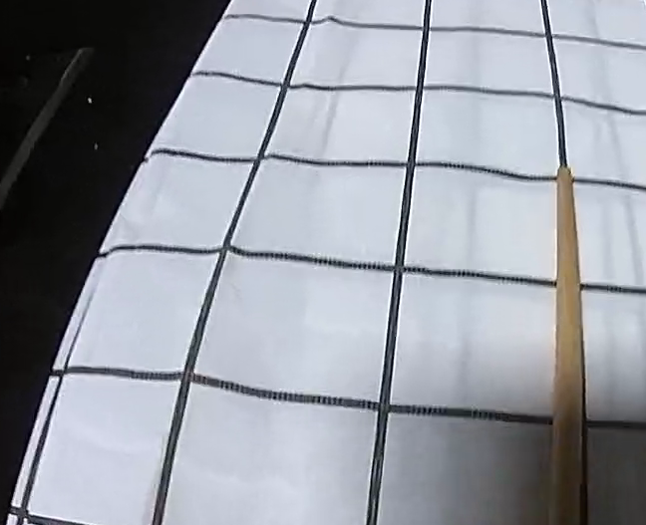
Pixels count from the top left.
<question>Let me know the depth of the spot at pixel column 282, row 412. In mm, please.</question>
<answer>Its depth is about 141 mm.</answer>
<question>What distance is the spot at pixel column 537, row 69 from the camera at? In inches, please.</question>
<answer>It's about 8.2 in away.</answer>
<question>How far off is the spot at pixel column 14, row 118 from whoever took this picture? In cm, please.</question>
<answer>Roughly 25.1 cm.</answer>
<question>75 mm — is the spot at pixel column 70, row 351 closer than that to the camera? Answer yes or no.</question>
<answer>No</answer>
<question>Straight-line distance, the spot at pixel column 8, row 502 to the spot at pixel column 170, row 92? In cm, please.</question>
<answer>It's about 16.4 cm.</answer>
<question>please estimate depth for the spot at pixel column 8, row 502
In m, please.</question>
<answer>Around 0.145 m.</answer>
